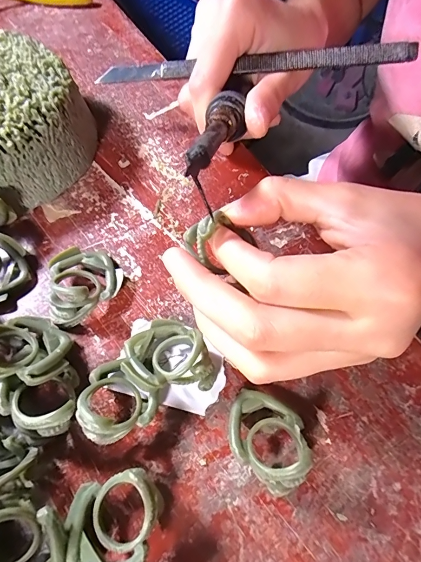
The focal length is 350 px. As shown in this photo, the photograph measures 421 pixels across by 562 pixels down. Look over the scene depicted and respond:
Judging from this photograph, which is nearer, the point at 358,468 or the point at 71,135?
the point at 358,468

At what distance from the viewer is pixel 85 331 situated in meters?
0.17

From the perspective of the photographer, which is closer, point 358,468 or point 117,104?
point 358,468

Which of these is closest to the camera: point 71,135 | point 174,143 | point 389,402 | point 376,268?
point 376,268

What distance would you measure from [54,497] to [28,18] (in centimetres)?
33.1

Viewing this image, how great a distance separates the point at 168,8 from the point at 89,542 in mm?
983

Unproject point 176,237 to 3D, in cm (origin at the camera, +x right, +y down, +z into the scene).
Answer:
(-1.8, -2.4, 18.7)

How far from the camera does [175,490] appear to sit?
0.14 meters

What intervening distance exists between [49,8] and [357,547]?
39.5 cm

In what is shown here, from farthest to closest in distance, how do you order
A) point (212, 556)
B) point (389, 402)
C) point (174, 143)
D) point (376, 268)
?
1. point (174, 143)
2. point (389, 402)
3. point (212, 556)
4. point (376, 268)

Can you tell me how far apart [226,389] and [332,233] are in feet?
0.26

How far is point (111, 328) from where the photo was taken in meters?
0.17

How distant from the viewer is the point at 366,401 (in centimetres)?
15.4

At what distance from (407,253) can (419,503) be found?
102 mm

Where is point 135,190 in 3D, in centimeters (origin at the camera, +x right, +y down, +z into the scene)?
(-4.4, -5.3, 20.0)

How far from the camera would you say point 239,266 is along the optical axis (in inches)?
4.93

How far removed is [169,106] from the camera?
0.757ft

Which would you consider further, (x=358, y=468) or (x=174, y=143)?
(x=174, y=143)

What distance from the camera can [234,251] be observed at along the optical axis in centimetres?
12.8

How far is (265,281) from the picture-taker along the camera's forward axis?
11.5 centimetres

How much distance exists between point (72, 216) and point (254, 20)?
138mm

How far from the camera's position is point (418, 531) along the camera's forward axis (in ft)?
0.44

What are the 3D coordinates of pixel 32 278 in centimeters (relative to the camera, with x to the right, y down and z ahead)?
(-8.9, -0.1, 17.3)
